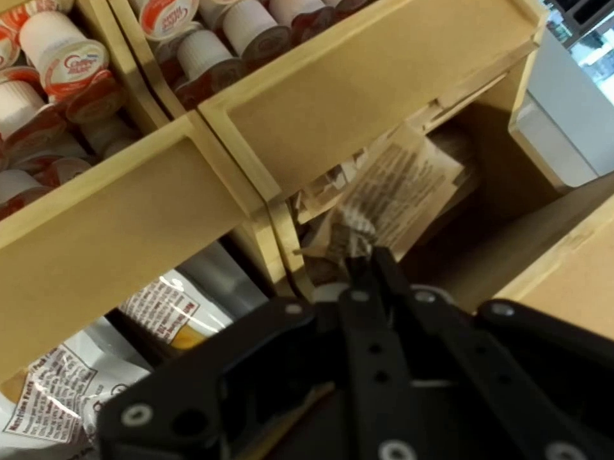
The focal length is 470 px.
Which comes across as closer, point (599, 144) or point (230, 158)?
point (230, 158)

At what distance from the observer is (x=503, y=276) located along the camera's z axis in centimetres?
20.3

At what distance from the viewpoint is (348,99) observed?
0.200 metres

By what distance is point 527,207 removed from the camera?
29.7cm

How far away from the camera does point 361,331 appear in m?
0.106

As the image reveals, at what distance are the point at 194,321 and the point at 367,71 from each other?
130mm

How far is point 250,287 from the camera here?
23.1cm

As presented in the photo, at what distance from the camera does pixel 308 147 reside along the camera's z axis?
191 millimetres

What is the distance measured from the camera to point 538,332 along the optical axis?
11.5 cm

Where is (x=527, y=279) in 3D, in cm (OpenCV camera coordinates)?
(8.7, 2.0, 19.1)

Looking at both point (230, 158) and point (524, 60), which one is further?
point (524, 60)

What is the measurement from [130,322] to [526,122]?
1.149 ft

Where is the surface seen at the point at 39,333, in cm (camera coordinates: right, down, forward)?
(-9.4, 3.6, 16.0)

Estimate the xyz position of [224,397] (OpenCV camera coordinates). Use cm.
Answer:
(-1.7, 3.4, 9.5)

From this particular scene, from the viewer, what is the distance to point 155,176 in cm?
18.1

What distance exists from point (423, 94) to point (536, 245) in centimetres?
8.4

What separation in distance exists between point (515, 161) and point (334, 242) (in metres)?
0.175

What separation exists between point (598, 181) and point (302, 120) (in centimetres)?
16.3

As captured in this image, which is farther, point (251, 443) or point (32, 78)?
point (32, 78)

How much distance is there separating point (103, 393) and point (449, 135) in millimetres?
238

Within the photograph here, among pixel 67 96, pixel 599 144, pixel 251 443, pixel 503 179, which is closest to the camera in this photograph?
pixel 251 443

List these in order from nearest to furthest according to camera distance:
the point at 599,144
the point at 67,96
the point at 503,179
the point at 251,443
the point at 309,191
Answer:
1. the point at 251,443
2. the point at 309,191
3. the point at 67,96
4. the point at 503,179
5. the point at 599,144

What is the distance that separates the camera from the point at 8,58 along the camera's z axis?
225 millimetres
